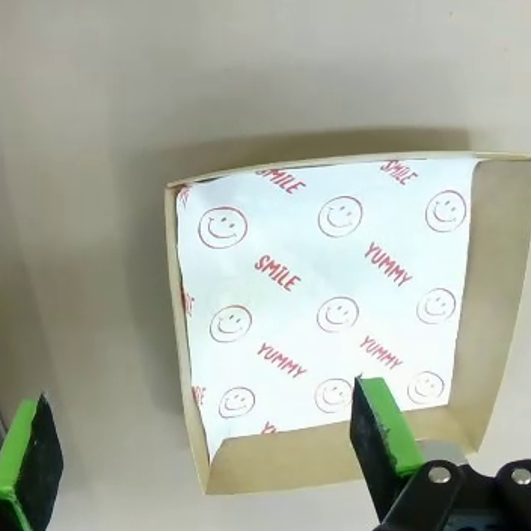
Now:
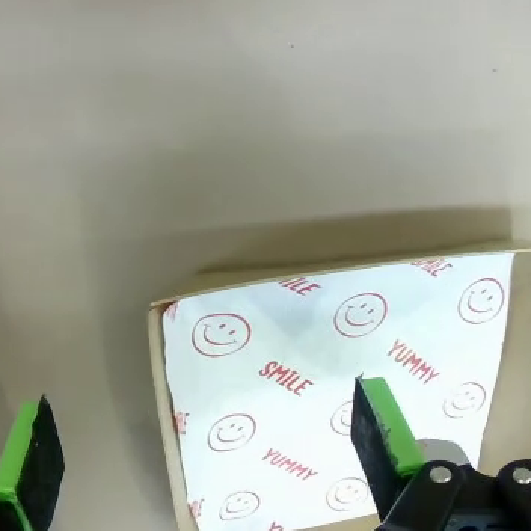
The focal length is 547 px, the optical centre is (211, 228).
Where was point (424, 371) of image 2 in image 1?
[398, 274]
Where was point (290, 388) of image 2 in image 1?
[281, 283]
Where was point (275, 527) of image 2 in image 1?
[268, 427]
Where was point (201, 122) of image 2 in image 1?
[208, 53]
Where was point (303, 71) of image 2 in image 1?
[291, 13]
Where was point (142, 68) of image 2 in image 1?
[161, 9]
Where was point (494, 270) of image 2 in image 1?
[455, 183]
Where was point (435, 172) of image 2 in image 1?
[401, 99]
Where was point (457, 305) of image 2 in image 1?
[425, 214]
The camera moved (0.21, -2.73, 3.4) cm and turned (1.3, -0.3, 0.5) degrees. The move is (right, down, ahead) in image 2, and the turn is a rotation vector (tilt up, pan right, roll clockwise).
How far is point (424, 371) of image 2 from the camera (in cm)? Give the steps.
Same point in image 1: (398, 274)
Lens distortion: too large to triangulate
Depth by eye: about 17.7 cm
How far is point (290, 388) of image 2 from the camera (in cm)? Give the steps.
Same point in image 1: (281, 283)
Lens distortion: too large to triangulate
Depth by eye: about 17.6 cm
